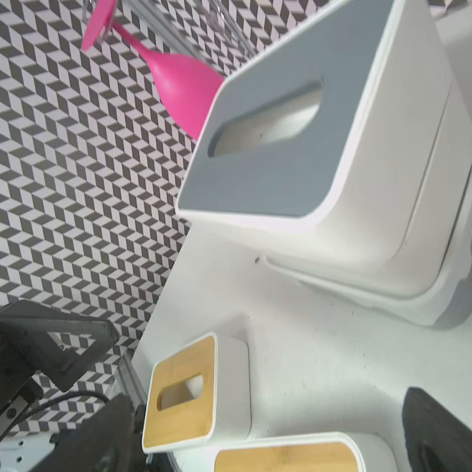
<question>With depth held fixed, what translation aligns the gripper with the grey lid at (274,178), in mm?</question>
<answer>11 right and 56 up</answer>
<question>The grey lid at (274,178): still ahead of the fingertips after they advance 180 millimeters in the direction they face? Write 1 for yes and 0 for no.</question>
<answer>0</answer>
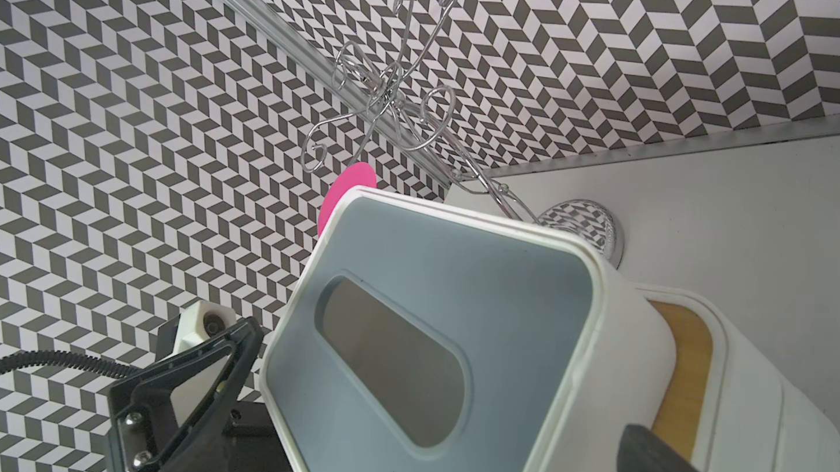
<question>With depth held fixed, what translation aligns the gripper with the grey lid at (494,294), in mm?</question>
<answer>30 right and 12 up</answer>
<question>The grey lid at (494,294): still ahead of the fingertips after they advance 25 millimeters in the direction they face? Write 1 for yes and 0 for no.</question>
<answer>1</answer>
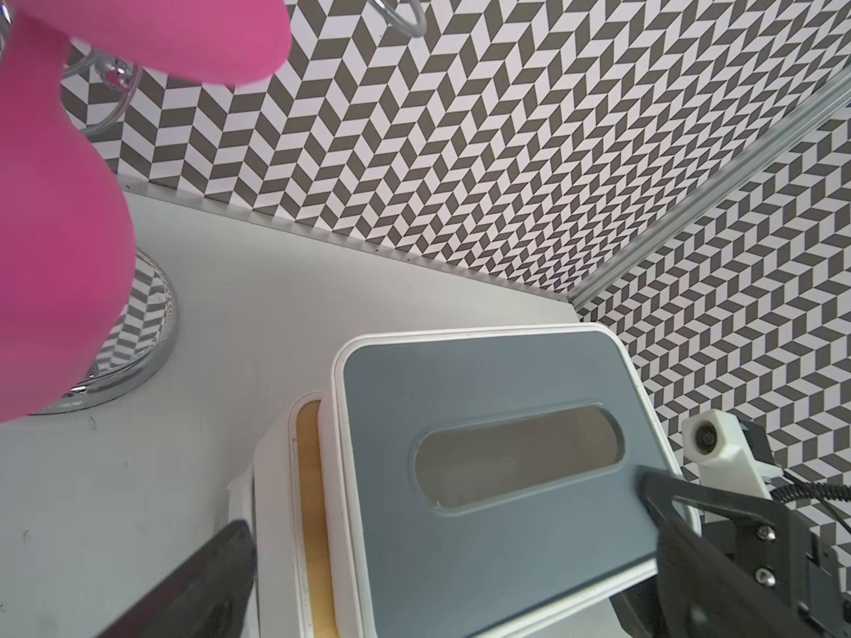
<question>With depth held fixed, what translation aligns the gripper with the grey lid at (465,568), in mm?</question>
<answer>13 right and 75 down</answer>
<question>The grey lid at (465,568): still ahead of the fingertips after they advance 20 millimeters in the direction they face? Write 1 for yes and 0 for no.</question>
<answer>1</answer>
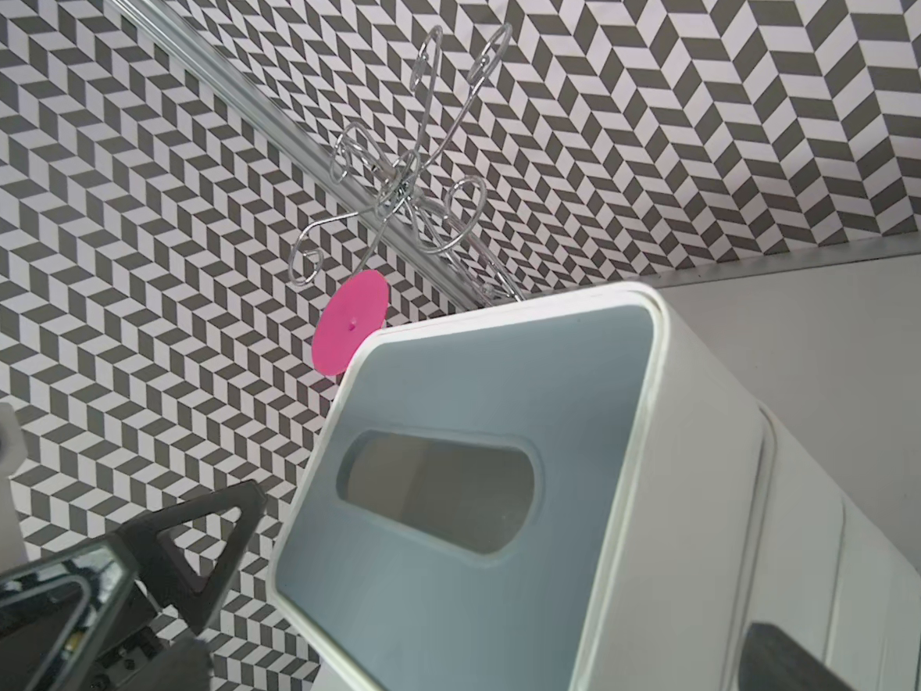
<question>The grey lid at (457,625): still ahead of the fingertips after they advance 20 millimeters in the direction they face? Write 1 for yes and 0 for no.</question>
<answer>1</answer>
